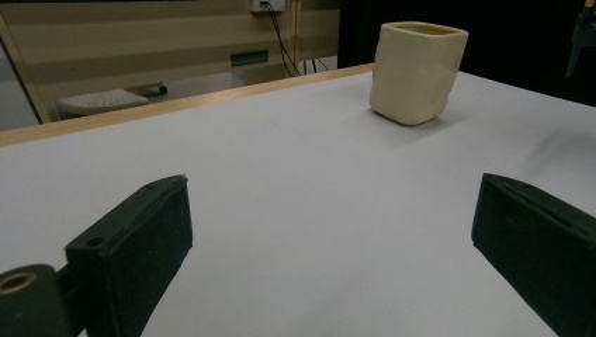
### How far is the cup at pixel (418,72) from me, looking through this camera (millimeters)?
around 337 millimeters

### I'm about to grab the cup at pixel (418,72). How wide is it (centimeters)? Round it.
around 10 centimeters

